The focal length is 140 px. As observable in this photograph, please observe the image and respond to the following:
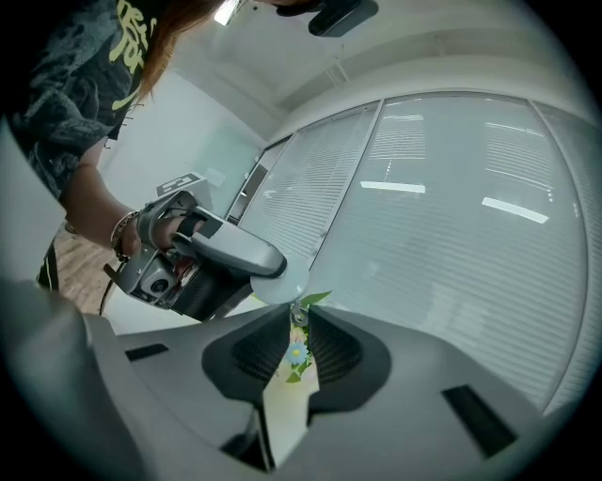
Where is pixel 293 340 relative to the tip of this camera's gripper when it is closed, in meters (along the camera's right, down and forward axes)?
(-0.007, 0.125, 0.108)

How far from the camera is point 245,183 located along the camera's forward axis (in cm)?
218.7

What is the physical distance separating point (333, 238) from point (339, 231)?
0.04m

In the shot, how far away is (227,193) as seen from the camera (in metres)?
2.06

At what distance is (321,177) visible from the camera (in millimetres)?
862

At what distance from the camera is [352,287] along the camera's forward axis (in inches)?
19.13

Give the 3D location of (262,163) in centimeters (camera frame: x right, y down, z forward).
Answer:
(-66.9, -128.2, 223.4)

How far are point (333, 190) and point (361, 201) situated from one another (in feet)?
0.65

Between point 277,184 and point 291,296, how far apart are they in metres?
1.26

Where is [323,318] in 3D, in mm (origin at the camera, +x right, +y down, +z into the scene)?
(14, 53, 85)

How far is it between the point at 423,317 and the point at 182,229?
556mm

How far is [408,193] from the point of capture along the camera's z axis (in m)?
0.47

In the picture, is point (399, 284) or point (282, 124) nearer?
point (399, 284)

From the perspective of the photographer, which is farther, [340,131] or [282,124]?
[282,124]

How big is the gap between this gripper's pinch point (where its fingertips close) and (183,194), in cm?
14.9

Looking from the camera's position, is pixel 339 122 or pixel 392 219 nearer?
pixel 392 219

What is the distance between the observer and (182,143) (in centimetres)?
141.9

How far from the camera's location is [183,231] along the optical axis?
107mm

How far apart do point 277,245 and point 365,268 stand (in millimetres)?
545

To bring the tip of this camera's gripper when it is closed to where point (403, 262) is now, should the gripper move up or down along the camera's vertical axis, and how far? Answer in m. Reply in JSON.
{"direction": "down", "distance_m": 0.028}

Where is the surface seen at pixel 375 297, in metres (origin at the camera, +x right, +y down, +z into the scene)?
(0.246, 0.198, 0.421)

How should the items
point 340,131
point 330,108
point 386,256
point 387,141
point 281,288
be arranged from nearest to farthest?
point 281,288 < point 386,256 < point 387,141 < point 340,131 < point 330,108

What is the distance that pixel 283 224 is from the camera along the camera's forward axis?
2.984 ft

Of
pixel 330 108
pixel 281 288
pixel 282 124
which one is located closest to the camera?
pixel 281 288

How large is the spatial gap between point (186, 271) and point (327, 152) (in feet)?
3.59

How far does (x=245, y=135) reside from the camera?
6.497 feet

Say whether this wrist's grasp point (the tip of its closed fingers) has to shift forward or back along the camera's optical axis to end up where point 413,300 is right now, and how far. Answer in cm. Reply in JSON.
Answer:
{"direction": "forward", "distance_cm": 23.6}
